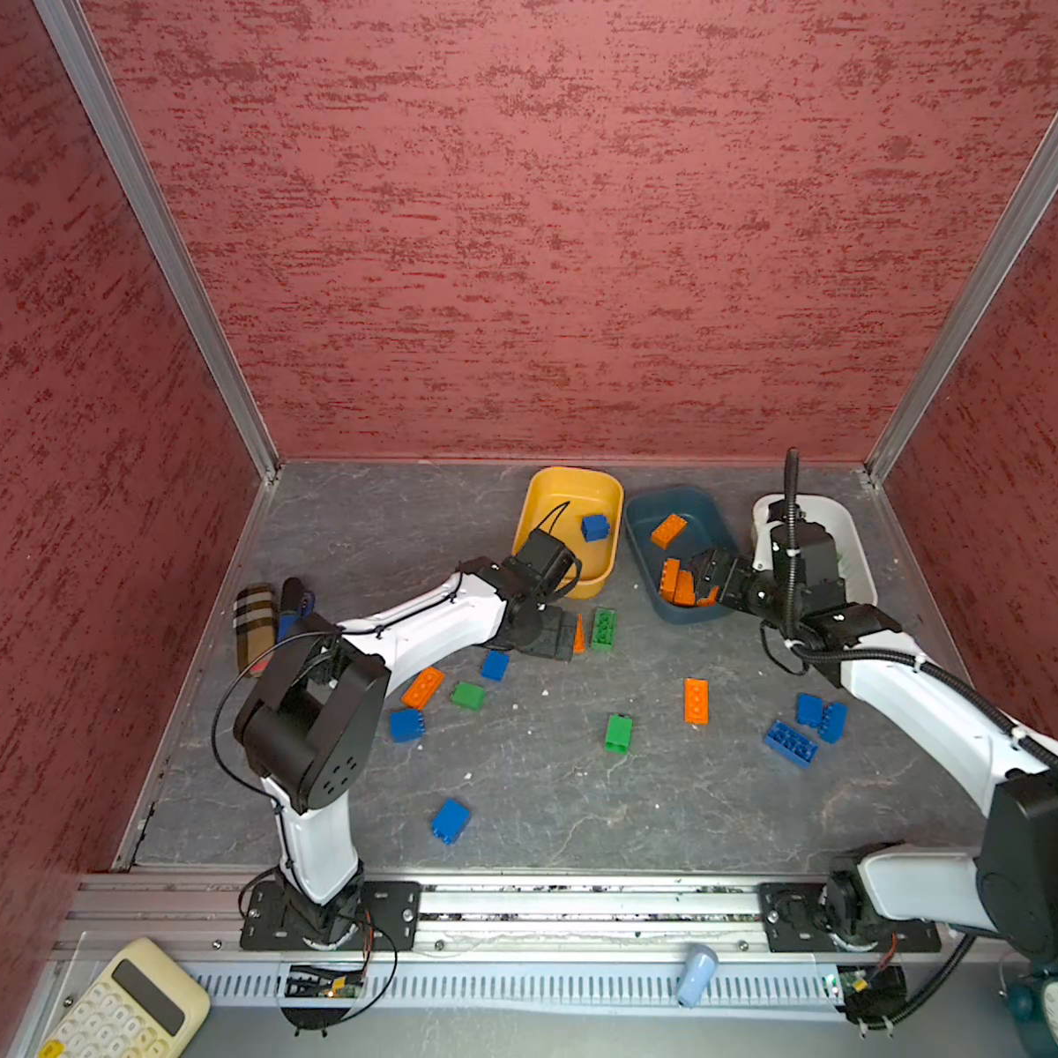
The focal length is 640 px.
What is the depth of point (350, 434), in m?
1.220
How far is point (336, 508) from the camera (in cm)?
116.9
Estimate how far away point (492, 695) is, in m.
0.939
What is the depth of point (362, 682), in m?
0.478
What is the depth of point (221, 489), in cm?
111.8
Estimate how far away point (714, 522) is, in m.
1.095
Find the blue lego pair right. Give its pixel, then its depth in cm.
(830, 719), 89.7 cm
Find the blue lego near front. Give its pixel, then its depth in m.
(450, 817), 0.833 m
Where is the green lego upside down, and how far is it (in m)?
(606, 620), 1.003 m
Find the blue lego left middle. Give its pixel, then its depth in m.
(406, 725), 0.889 m
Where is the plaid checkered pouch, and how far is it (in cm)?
(255, 610), 99.1 cm
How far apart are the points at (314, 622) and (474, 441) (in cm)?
76.6
